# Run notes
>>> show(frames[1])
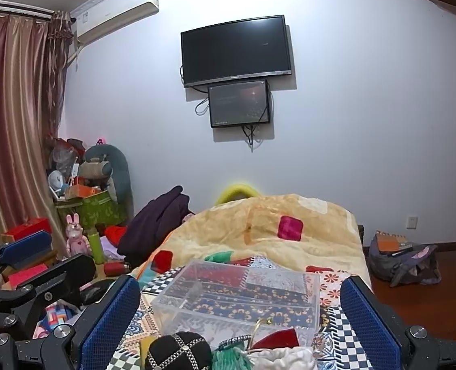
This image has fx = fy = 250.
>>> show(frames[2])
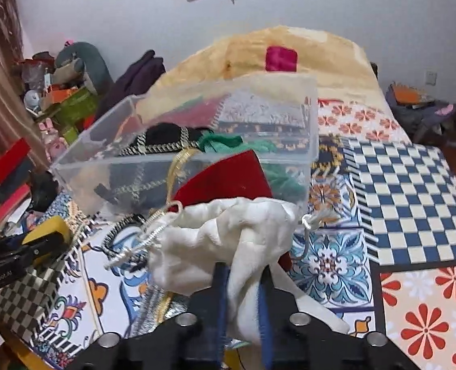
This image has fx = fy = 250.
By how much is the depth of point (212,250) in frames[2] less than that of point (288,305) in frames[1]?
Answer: 0.32 m.
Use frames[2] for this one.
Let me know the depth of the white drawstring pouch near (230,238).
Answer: 0.10 m.
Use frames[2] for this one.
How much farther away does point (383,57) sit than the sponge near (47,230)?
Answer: 0.92 m.
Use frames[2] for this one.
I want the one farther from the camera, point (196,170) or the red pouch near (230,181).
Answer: Point (196,170).
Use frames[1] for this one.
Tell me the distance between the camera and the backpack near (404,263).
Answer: 1.12 m.
